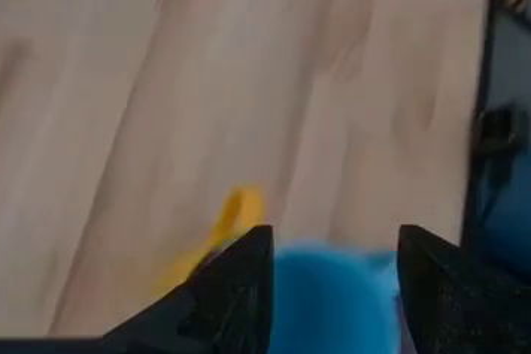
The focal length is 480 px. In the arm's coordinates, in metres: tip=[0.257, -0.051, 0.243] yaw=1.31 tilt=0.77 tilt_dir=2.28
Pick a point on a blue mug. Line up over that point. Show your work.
Blue mug: pixel (324, 332)
Spot straight below the gripper: (132, 280)
Error right in the picture ≈ 0.064 m
Error up in the picture ≈ -0.026 m
Picture right, in the arm's axes = (cos(yaw), sin(yaw)) = (cos(1.31), sin(1.31)) = (0.258, 0.966)
Picture up, in the arm's axes = (-sin(yaw), cos(yaw)) = (-0.966, 0.258)
Move = error right × picture right + error up × picture up = 0.064 × (0.258, 0.966) + (-0.026) × (-0.966, 0.258) = (0.042, 0.055) m
Target = tip + move = (0.257, -0.051) + (0.042, 0.055) = (0.299, 0.004) m
Length of the move = √(0.042² + 0.055²) = 0.069 m
Already lined up (within 0.02 m)? 0.069 ≥ 0.02, so no
